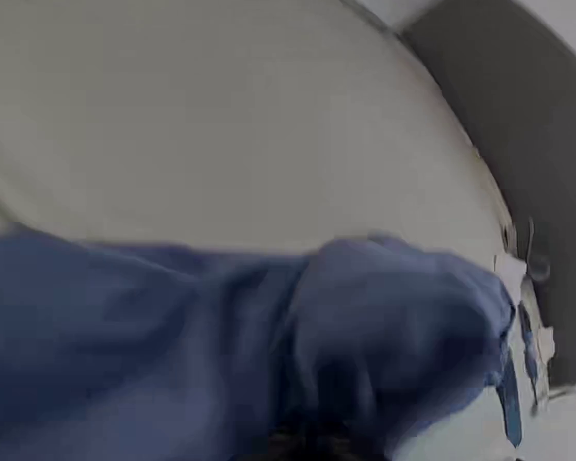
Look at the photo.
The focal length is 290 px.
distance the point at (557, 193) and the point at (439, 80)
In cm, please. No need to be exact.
It's about 59 centimeters.

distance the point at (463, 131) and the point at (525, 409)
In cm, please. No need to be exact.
It's about 79 centimeters.

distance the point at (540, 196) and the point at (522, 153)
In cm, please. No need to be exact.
It's about 14 centimeters.

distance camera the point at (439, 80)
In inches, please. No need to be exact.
Depth: 36 inches.

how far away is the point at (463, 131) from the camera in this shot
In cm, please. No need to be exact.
79 centimeters, roughly.

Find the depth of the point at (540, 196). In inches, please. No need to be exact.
It's roughly 23 inches from the lens.

